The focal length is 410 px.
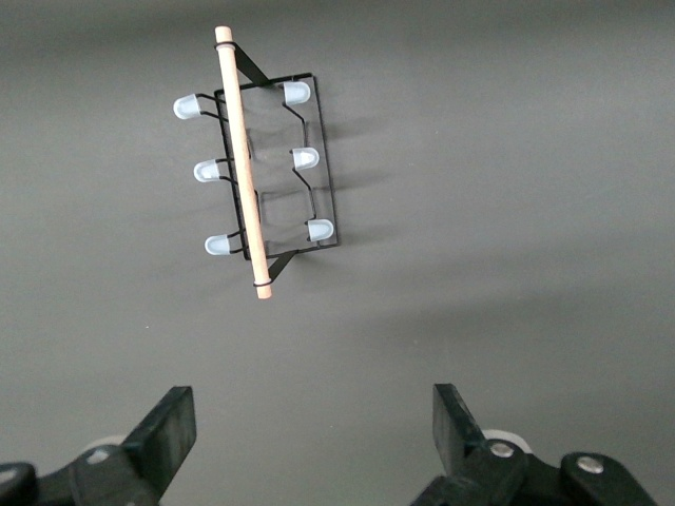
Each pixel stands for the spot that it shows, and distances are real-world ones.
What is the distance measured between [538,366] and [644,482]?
25.5 centimetres

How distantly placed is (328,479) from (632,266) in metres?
0.543

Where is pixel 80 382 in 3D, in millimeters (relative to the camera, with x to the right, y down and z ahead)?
(-395, 189, 615)

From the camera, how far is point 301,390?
0.608 meters

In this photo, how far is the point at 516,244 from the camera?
560 mm

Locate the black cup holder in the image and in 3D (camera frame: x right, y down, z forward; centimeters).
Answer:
[269, 174], at (-9.6, -11.2, 55.3)

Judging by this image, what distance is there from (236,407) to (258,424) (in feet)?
0.140

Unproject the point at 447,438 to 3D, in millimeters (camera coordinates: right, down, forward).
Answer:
(34, 58, 131)

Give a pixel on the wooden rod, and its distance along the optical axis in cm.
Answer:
(244, 162), 35.7 cm

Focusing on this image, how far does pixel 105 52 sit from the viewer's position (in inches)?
20.89

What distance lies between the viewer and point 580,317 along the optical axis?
0.576 metres

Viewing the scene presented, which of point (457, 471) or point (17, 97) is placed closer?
point (457, 471)

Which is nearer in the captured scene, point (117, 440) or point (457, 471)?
point (457, 471)

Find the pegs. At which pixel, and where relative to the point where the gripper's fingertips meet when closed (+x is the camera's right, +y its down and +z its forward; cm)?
(307, 158), offset (-2.2, -15.8, 23.3)

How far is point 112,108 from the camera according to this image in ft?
1.781

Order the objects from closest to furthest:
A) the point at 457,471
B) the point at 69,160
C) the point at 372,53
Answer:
1. the point at 457,471
2. the point at 372,53
3. the point at 69,160

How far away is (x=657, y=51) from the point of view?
512 millimetres

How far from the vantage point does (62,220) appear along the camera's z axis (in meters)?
0.572

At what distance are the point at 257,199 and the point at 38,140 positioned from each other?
0.310m

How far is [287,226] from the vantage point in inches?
22.23
